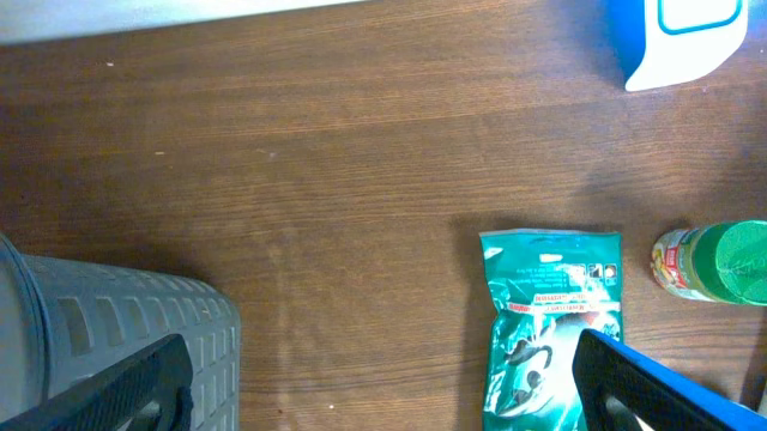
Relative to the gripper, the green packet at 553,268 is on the right.
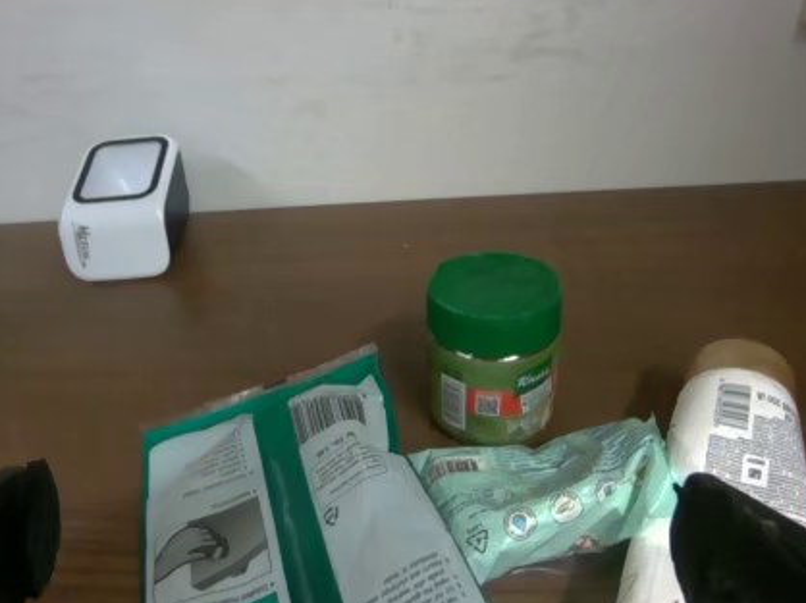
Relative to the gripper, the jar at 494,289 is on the right.
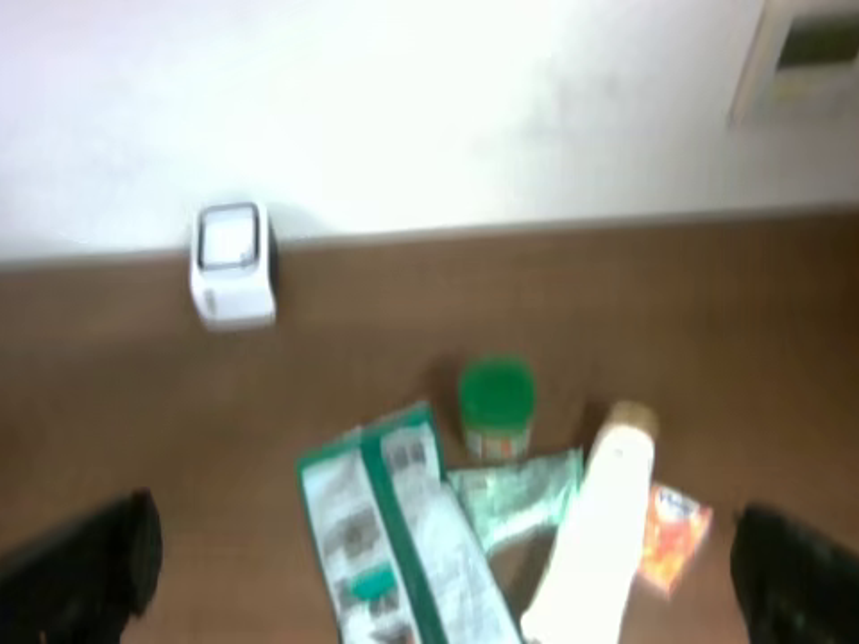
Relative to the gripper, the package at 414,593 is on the left.
